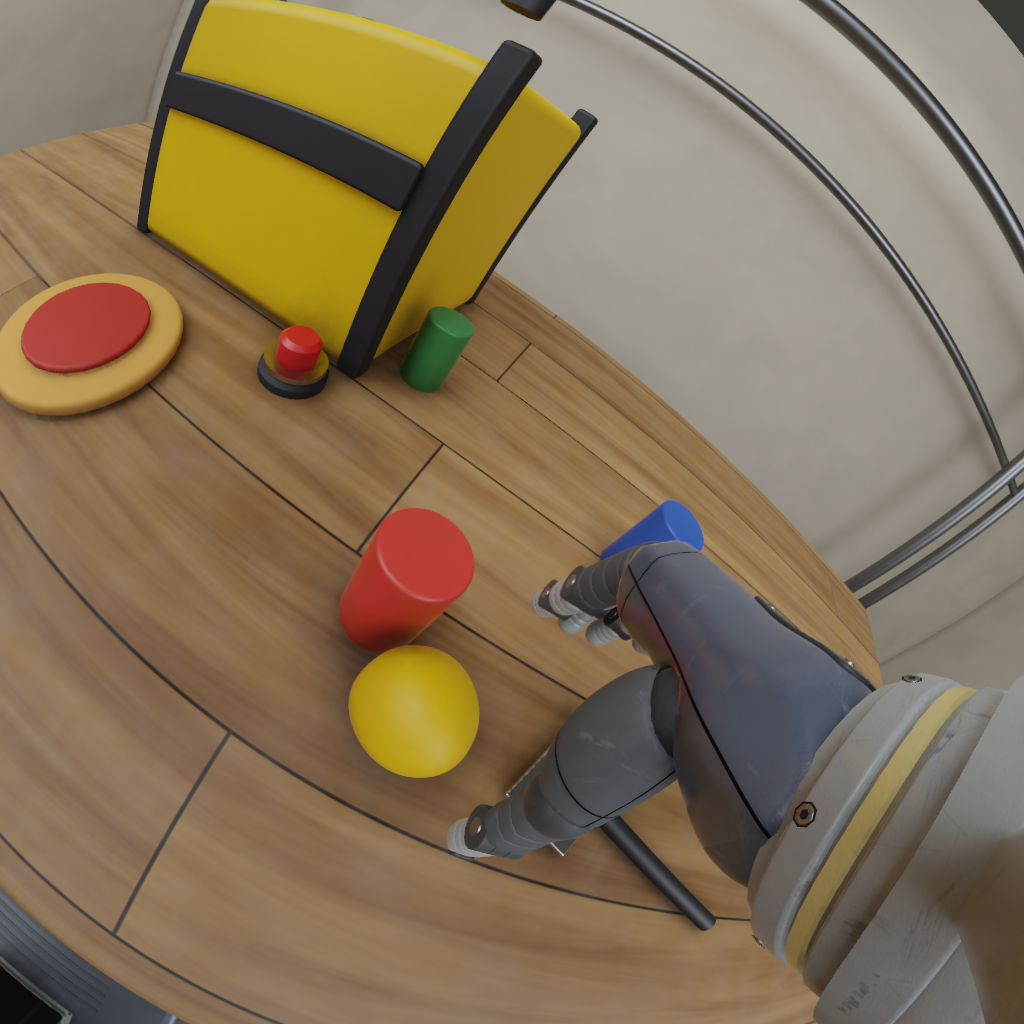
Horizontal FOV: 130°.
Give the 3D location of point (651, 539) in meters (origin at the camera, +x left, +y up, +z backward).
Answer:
(-0.114, -0.022, -0.357)

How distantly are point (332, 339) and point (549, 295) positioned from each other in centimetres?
148.6

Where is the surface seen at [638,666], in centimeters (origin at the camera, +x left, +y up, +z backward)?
(-10.8, -13.2, -35.9)

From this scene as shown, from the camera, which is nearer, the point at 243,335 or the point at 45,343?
the point at 45,343

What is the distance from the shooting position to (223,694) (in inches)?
7.48

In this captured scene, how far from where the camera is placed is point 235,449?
271 mm

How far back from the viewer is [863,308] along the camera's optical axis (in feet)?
3.97

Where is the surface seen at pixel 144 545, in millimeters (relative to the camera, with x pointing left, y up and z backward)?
(215, -20, -203)

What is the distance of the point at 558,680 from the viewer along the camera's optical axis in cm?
31.1

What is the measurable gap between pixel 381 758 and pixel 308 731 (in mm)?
51

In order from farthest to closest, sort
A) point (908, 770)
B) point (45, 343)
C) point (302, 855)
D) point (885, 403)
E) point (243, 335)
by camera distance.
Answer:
1. point (885, 403)
2. point (243, 335)
3. point (45, 343)
4. point (302, 855)
5. point (908, 770)

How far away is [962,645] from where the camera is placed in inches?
66.11

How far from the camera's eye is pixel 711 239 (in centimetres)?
129.1

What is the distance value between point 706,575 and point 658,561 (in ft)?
0.05

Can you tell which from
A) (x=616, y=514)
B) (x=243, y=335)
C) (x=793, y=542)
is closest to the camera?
(x=243, y=335)

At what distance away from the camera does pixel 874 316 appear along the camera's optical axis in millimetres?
1206

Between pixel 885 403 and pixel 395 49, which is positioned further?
pixel 885 403

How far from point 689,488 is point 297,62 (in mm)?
657

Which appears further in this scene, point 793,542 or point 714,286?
point 714,286

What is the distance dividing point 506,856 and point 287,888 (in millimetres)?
136

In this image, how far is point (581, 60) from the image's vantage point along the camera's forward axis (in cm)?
98.7

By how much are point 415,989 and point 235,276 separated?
55.7 centimetres

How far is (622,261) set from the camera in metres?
1.45
